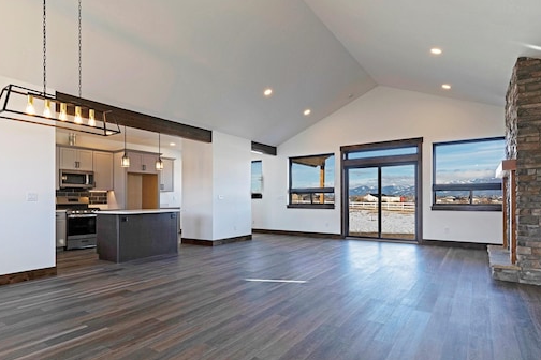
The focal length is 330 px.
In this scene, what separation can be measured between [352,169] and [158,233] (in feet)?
17.8

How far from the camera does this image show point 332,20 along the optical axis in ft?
17.1

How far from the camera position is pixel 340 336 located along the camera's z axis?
9.01 ft

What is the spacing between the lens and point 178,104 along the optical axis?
621 centimetres

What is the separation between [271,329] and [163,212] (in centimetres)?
411

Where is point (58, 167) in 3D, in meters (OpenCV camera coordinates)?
(-4.78, -0.28, 7.16)

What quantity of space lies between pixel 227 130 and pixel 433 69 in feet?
14.4

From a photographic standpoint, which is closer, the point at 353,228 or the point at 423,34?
the point at 423,34

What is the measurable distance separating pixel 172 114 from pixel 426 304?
17.3ft

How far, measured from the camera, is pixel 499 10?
3576 millimetres

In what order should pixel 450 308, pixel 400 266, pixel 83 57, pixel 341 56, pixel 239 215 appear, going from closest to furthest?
pixel 450 308 → pixel 83 57 → pixel 400 266 → pixel 341 56 → pixel 239 215

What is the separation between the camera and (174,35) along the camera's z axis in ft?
14.8

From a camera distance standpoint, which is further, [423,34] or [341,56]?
[341,56]

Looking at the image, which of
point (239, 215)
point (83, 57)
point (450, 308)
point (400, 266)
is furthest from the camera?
point (239, 215)

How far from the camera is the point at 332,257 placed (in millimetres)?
6316

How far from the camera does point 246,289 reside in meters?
4.08

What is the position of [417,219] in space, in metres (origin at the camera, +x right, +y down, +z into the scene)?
(3.48, 0.95, 8.23)

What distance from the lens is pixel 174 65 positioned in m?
5.14

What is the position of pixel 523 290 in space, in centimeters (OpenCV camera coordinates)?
(311, 138, 431)

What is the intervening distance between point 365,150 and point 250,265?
4.92 meters

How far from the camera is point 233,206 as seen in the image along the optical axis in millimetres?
8423

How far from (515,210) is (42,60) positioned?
6.67 meters

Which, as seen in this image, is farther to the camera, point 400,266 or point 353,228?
point 353,228
